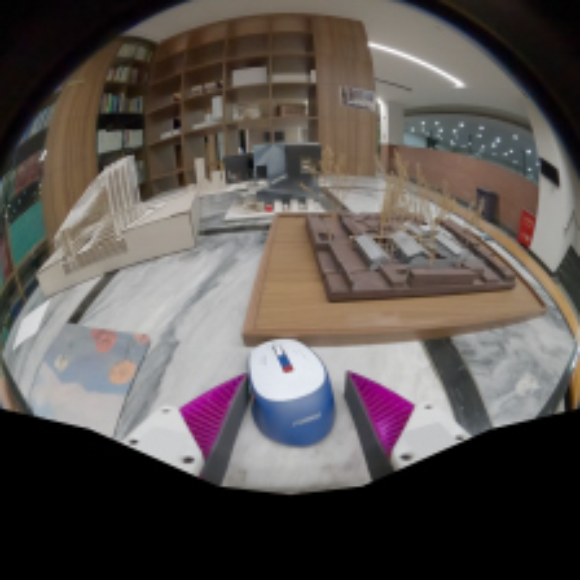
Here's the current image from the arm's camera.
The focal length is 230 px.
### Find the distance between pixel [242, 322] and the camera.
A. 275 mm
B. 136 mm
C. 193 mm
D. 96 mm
A. 275 mm

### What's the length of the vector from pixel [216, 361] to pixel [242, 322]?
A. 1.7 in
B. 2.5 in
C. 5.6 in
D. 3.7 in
B. 2.5 in

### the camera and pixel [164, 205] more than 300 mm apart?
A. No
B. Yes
B. Yes

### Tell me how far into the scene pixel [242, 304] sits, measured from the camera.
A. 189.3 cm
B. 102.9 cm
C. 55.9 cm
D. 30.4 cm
D. 30.4 cm

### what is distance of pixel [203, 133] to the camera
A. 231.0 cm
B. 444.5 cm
A. 231.0 cm

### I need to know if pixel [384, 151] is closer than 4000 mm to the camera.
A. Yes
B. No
B. No

